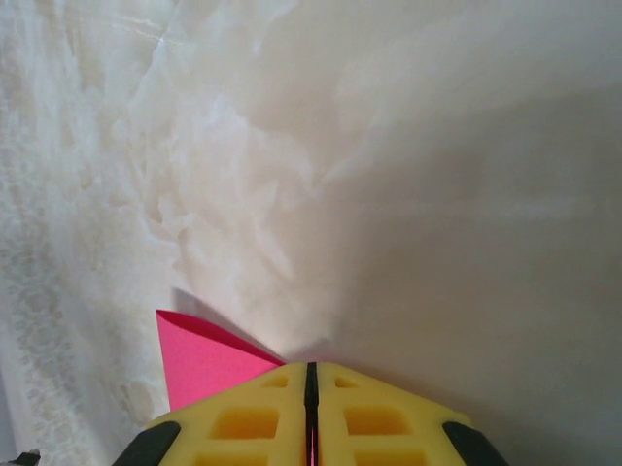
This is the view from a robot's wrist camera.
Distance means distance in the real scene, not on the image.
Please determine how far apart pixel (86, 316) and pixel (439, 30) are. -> Somewhere around 24.5 cm.
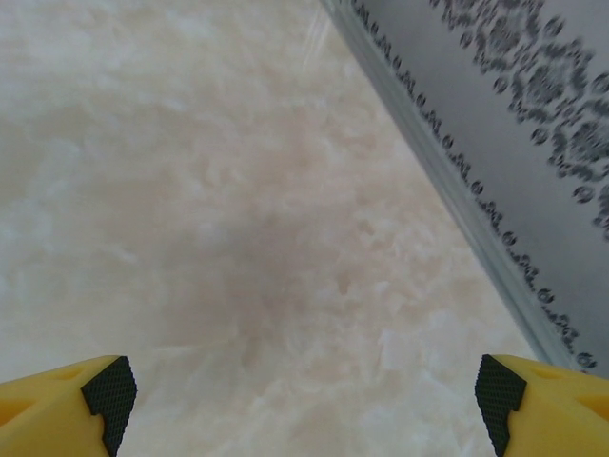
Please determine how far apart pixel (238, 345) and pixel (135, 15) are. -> Somewhere around 28.1 cm.
